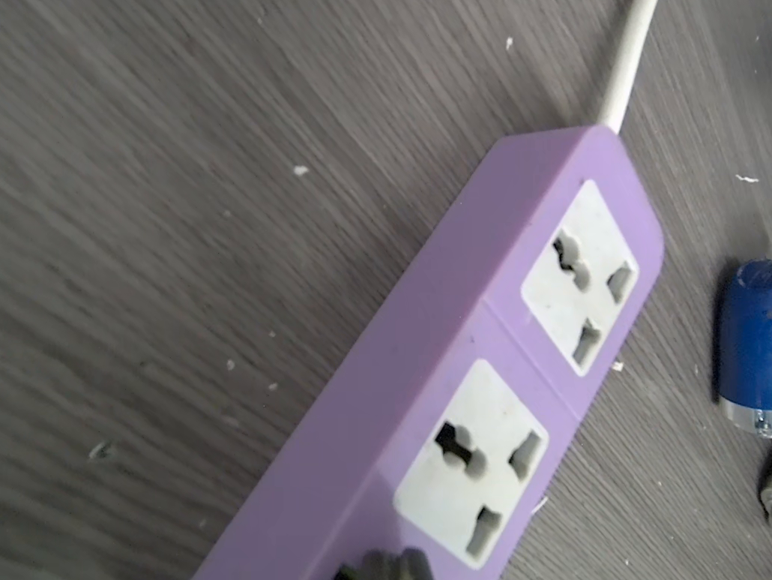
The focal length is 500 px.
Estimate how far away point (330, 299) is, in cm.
11.5
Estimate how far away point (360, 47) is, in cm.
11.2
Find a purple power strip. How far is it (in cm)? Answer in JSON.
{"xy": [318, 514], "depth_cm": 8.8}
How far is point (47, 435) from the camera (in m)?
0.087
